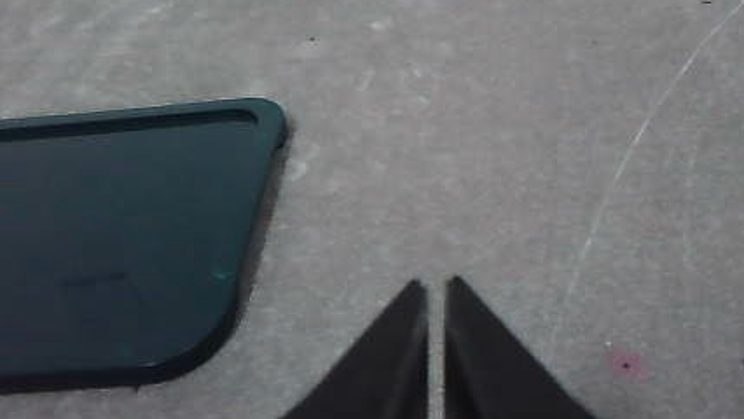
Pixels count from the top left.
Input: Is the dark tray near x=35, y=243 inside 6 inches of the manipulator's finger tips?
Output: No
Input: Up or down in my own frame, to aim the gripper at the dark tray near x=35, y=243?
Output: Down
